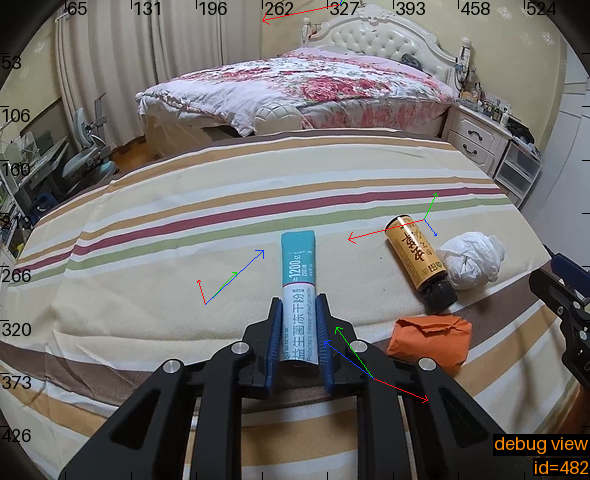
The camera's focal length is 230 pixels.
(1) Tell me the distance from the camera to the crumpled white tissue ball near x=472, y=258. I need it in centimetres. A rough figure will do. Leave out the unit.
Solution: 12
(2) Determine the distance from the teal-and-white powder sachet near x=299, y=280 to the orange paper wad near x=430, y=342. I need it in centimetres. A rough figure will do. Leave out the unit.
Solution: 8
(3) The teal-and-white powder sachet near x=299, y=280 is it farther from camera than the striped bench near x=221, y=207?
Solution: no
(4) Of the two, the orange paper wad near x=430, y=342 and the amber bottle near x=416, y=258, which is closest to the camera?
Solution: orange paper wad
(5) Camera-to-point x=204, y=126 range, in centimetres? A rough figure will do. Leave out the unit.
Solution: 52
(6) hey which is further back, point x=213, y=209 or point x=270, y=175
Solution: point x=270, y=175
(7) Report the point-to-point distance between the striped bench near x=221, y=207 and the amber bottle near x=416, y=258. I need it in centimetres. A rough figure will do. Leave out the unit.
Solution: 16
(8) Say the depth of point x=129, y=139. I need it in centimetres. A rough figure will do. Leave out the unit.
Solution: 177
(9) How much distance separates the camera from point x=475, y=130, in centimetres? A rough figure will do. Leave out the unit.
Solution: 109
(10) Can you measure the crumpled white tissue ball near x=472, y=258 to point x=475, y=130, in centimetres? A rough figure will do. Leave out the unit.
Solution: 175
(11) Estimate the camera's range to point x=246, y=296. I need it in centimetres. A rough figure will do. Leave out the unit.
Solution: 13
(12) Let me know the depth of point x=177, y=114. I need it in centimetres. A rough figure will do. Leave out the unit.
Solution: 61
